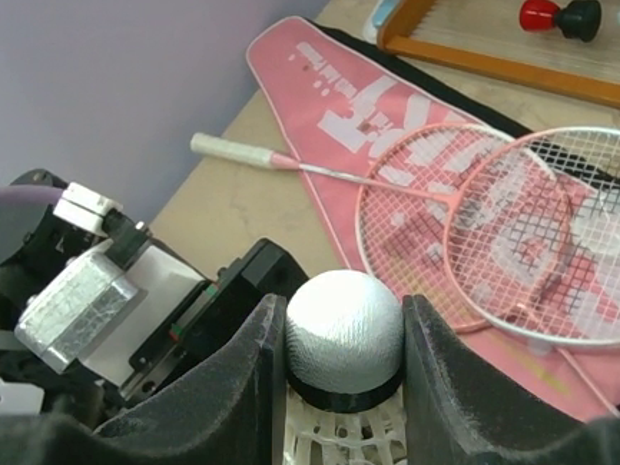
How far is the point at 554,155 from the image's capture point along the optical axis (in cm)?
56.7

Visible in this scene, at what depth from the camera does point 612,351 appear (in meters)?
0.46

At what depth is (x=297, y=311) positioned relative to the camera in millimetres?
131

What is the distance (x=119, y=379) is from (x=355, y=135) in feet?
1.63

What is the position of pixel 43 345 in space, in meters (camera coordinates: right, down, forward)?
(-0.098, 0.042, 0.236)

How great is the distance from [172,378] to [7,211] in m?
0.12

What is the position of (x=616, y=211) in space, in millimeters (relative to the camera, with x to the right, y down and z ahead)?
(253, -18, 495)

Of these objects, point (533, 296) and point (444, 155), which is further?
point (444, 155)

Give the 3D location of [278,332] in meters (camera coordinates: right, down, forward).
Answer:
(-0.006, 0.019, 0.120)

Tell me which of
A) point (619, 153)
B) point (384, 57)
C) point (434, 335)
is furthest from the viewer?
point (384, 57)

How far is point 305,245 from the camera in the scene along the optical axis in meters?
0.70

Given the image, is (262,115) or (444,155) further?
(262,115)

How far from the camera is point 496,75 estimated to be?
2.161ft

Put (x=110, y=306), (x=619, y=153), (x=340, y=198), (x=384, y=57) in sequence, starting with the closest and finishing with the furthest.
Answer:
1. (x=110, y=306)
2. (x=619, y=153)
3. (x=340, y=198)
4. (x=384, y=57)

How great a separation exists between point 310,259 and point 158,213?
0.32 m

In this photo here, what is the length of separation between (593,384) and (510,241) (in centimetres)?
14.7

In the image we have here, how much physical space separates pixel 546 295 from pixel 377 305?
41.6 centimetres

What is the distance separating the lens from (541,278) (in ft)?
1.67

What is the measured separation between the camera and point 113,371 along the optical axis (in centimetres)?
27.2

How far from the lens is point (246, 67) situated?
0.92 m

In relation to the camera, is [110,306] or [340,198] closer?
[110,306]

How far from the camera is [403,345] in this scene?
0.13 metres

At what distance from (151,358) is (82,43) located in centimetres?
59.5
